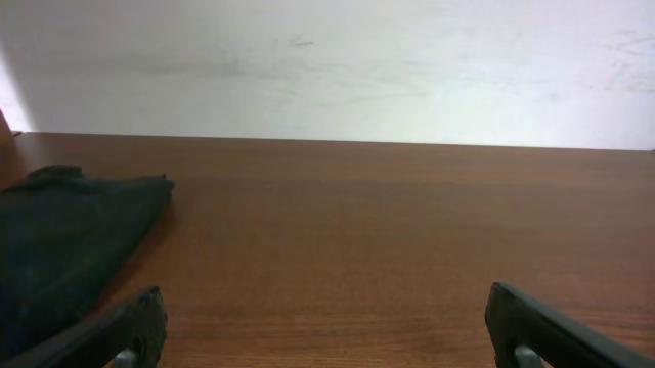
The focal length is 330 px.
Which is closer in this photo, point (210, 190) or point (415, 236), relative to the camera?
point (415, 236)

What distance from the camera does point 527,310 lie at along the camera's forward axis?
0.251 feet

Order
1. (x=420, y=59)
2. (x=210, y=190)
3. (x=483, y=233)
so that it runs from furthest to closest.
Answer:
(x=420, y=59), (x=210, y=190), (x=483, y=233)

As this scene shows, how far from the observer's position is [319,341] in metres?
0.270

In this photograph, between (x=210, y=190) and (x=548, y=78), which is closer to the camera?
(x=210, y=190)

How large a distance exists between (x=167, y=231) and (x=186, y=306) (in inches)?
4.74

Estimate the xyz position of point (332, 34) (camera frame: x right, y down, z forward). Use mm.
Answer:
(5, -245, 538)

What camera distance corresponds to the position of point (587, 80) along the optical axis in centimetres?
57.5

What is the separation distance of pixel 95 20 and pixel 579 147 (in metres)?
0.890

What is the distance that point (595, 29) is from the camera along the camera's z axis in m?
0.534

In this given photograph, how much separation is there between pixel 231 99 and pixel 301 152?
0.157 metres

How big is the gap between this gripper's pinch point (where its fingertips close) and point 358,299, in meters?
0.229

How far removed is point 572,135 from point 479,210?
344mm

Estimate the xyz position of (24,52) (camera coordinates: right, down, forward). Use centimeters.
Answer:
(-50.7, -22.0, 54.8)

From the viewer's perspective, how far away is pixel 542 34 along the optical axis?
1.765 ft

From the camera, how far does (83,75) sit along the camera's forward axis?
56.7cm

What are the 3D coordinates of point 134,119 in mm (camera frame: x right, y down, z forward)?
(-357, -121, 606)

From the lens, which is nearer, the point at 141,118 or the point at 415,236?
the point at 415,236

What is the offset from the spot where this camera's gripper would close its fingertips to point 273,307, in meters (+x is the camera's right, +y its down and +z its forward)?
(-0.049, 0.076, 0.203)

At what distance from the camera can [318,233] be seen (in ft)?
1.289

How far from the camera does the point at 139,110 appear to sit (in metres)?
0.599

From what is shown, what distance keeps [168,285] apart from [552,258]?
40.6 centimetres

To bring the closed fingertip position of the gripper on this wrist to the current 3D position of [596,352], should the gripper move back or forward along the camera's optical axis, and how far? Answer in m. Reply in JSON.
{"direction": "back", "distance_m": 0.037}

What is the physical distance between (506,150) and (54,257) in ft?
2.227

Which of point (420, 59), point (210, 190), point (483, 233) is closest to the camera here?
point (483, 233)

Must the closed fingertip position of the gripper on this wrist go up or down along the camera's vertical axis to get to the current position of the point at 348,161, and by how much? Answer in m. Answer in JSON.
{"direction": "up", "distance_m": 0.074}

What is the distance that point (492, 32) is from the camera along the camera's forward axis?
536mm
